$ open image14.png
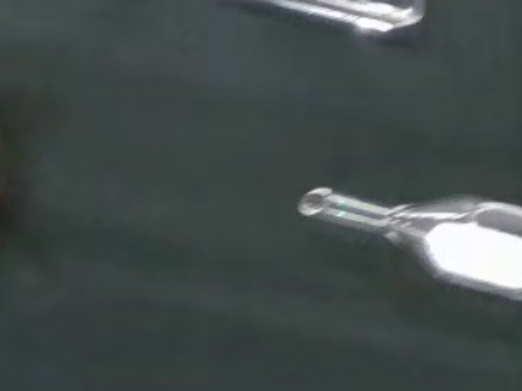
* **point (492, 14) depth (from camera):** 516 mm
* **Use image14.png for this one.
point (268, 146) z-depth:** 455 mm
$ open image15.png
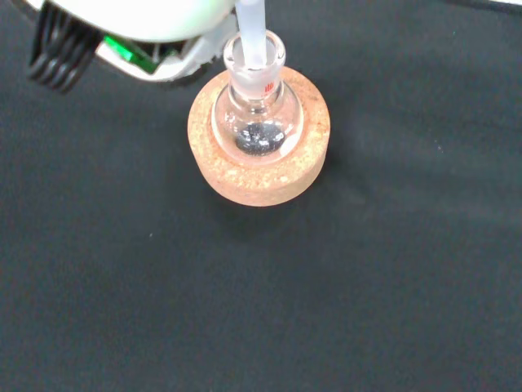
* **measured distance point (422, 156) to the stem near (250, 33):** 151 mm
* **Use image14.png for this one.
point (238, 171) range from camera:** 446 mm
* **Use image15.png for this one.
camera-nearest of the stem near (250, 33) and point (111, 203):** the stem near (250, 33)
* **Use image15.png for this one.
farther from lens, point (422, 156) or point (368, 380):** point (422, 156)
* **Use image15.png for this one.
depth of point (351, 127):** 307 mm
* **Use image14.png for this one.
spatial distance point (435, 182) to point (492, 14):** 103 mm
